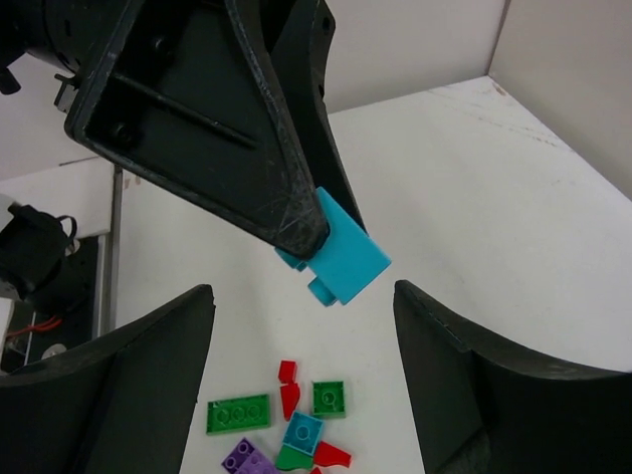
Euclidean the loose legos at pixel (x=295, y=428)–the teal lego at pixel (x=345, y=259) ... 0.313 m
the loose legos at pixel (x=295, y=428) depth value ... 0.377 m
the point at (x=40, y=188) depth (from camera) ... 0.665 m
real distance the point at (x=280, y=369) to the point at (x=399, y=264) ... 0.196 m
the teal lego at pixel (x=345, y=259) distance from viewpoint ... 0.120 m
